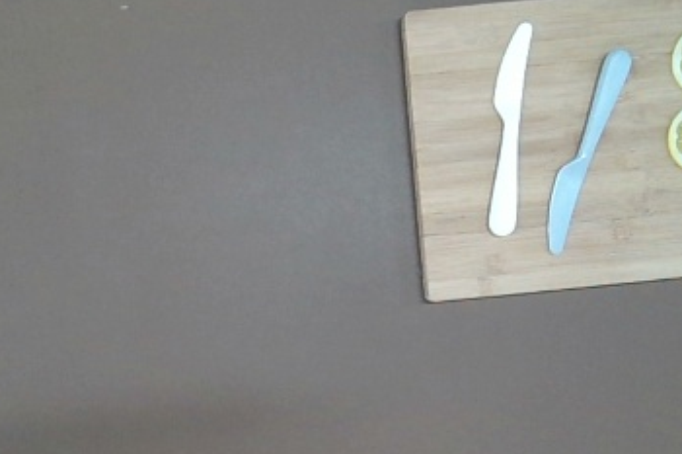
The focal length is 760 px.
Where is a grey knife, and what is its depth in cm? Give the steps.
Location: (614, 69)
Endpoints: (548, 243), (620, 50)
Span in pixels = sqrt((620 - 548)**2 + (243 - 50)**2) = 206 px
Real span ~ 16.8 cm
Distance = focal length * real span / span in pixels = 760 * 16.8 / 206 = 62.0 cm
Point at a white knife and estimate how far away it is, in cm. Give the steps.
Location: (511, 82)
Endpoints: (499, 235), (515, 31)
Span in pixels = sqrt((515 - 499)**2 + (235 - 31)**2) = 205 px
Real span ~ 16.7 cm
Distance = focal length * real span / span in pixels = 760 * 16.7 / 205 = 61.9 cm
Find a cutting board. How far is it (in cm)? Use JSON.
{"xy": [649, 219], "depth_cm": 63.4}
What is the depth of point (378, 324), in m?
0.647
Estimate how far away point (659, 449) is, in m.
0.658
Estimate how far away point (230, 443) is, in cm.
65.5
